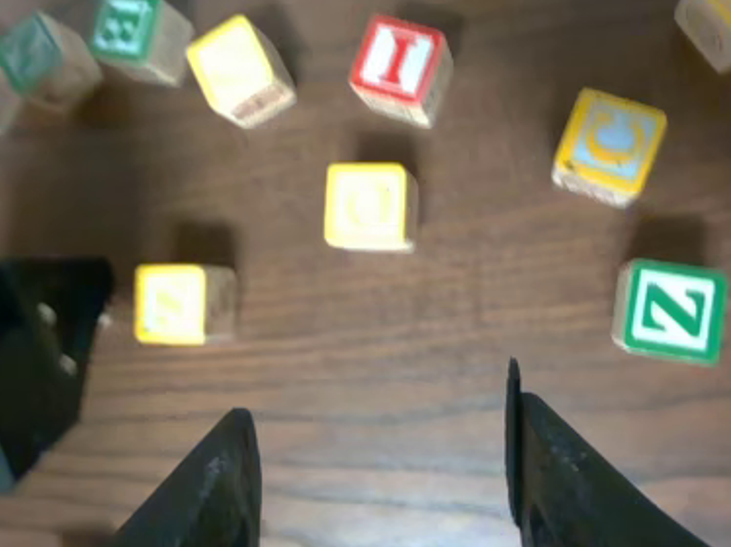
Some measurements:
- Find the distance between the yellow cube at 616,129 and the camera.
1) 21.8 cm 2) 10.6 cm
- 1)
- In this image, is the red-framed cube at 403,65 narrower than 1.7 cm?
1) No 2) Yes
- 1)
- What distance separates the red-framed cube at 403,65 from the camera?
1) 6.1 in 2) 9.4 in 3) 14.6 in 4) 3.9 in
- 2)
